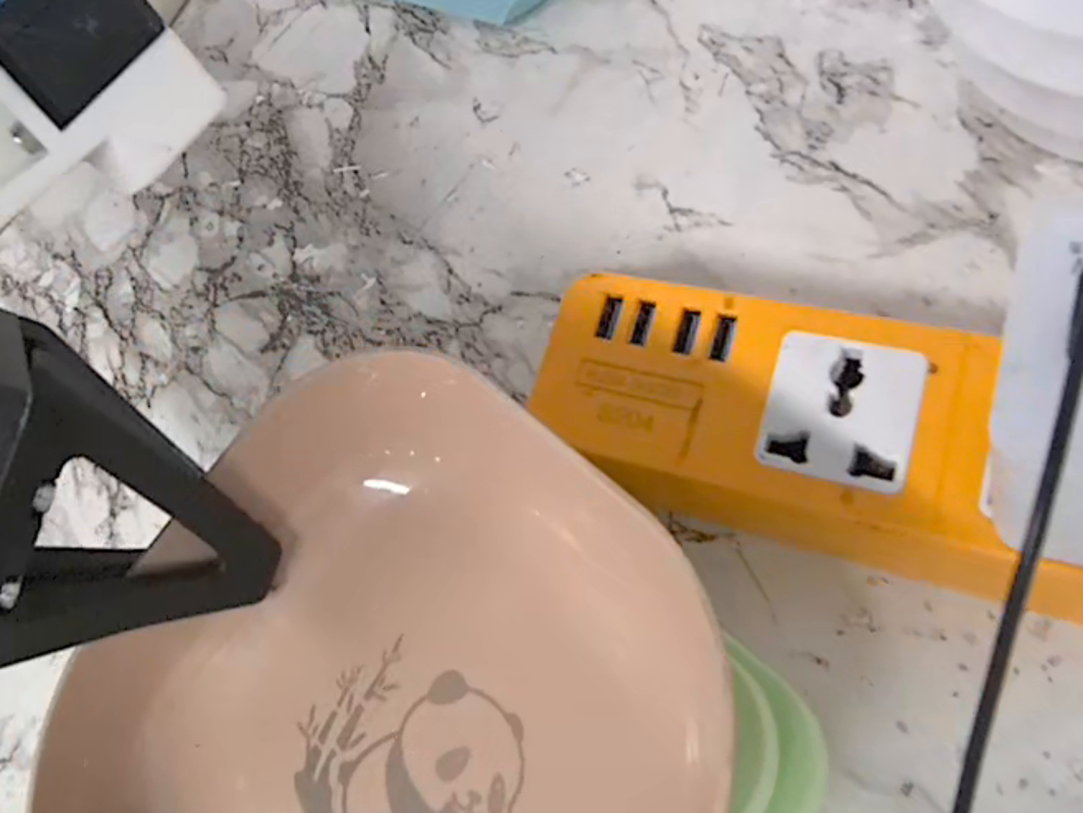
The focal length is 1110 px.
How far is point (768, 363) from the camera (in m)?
0.274
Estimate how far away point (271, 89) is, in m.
0.439
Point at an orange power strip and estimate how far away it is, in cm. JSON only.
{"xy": [655, 373], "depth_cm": 28.5}
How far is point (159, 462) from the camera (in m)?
0.229
